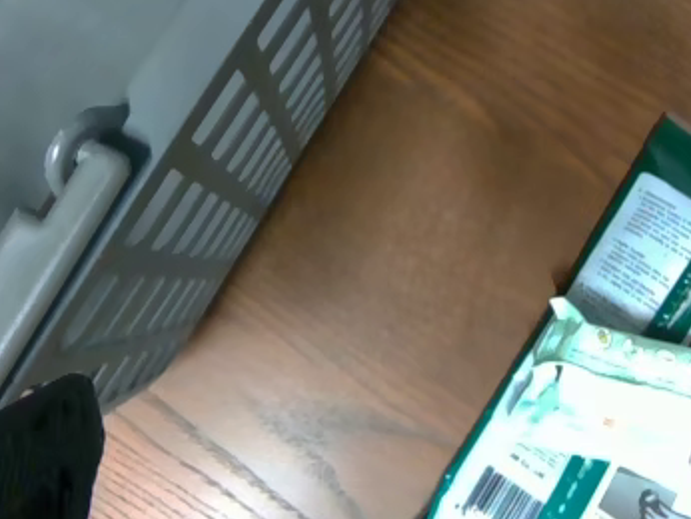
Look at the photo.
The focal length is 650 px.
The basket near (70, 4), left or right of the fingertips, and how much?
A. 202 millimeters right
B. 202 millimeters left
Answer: B. 202 millimeters left
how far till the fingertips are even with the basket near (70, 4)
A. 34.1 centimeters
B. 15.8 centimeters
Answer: A. 34.1 centimeters
